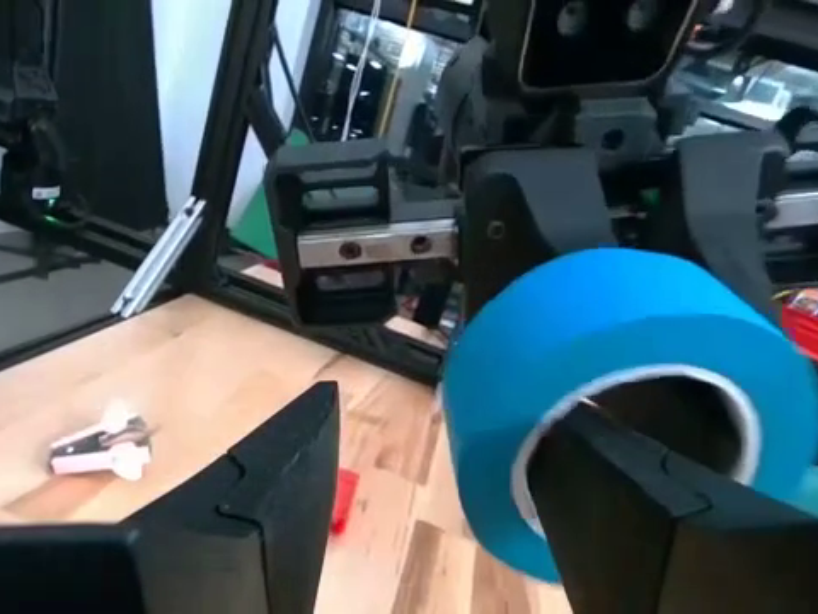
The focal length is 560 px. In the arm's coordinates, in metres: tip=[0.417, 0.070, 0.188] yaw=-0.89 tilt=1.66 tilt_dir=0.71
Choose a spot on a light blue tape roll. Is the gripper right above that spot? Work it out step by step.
Light blue tape roll: pixel (609, 312)
Spot straight below the gripper: (434, 401)
Offset right in the picture ≈ 0.016 m
Offset up in the picture ≈ -0.020 m, after correcting for the viewing angle (in raw pixels, the point is above the landing spot)
Picture right, in the arm's axes = (cos(yaw), sin(yaw)) = (cos(-0.89), sin(-0.89)) = (0.629, -0.777)
Picture up, in the arm's axes = (-sin(yaw), cos(yaw)) = (0.777, 0.629)
Move = offset right * picture right + offset up * picture up = 0.016 * (0.629, -0.777) + (-0.020) * (0.777, 0.629) = (-0.005, -0.025) m
Target = tip + move = (0.417, 0.070) + (-0.005, -0.025) = (0.412, 0.045) m
Distance to move = sqrt((-0.005)^2 + (-0.025)^2) = 0.025 m
Lined up (within 0.02 m)? 0.025 >= 0.02, so no
